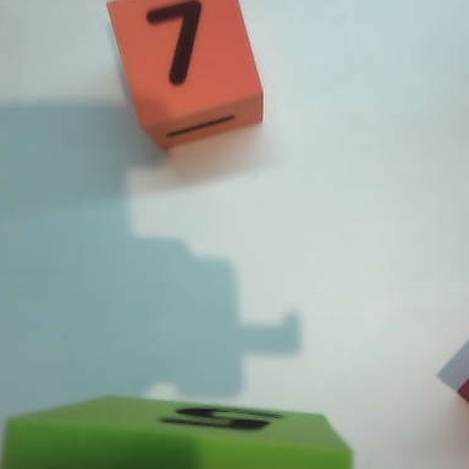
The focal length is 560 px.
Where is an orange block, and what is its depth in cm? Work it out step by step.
Position in the image: (180, 32)
Edges: (128, 76), (249, 42)
Size in the image = sqrt((249 - 128)**2 + (76 - 42)**2) = 126 px
Actual size ~ 4.9 cm
Depth = focal length * actual size / size in the image = 560 * 4.9 / 126 = 21.8 cm
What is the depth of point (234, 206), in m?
0.268
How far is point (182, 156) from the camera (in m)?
0.269
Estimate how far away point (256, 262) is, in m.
0.268
